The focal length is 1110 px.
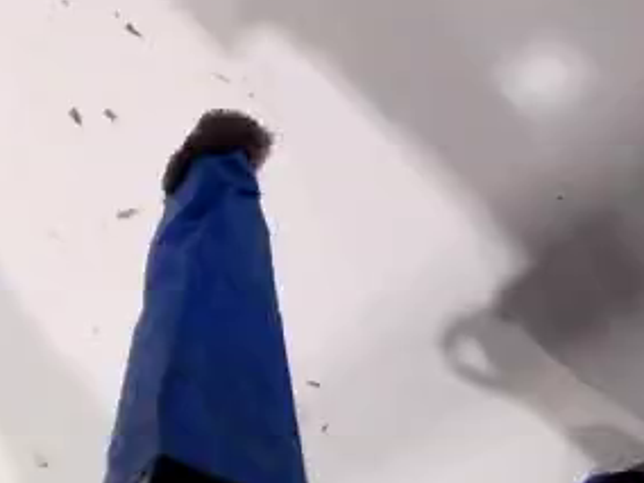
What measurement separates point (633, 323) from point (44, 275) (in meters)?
0.134

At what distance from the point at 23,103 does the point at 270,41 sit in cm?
6.4

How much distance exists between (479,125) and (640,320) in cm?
4.6

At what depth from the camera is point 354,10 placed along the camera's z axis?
19.2cm

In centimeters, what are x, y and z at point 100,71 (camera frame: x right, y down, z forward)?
(-4.4, -3.4, 22.0)

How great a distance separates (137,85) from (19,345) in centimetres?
9.8

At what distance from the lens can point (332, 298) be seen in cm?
23.3

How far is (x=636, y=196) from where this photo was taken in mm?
194

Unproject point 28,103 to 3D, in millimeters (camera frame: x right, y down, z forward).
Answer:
(-63, -30, 233)

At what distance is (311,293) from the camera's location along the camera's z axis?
9.21 inches

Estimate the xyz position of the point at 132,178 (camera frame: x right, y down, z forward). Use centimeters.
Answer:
(-4.0, -1.4, 23.3)

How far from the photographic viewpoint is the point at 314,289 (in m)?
0.233

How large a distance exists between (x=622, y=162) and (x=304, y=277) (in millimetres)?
69

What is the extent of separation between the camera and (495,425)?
0.776 feet

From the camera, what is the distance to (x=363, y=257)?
22.3 centimetres

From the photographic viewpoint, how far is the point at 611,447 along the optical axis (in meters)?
0.229

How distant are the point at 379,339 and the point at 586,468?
4.8 cm

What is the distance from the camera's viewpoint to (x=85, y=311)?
0.266 m
